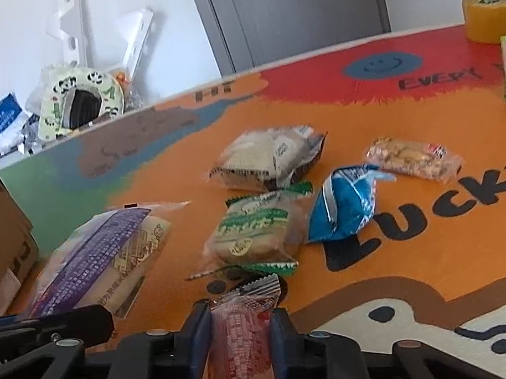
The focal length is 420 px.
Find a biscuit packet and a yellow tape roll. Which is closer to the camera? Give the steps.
Biscuit packet: at (265, 160), depth ≈ 28.6 cm
Yellow tape roll: at (490, 17), depth ≈ 39.4 cm
Comparison: 28.6 < 39.4
Closer: biscuit packet
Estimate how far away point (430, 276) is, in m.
0.19
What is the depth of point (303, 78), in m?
0.47
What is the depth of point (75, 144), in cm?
54.9
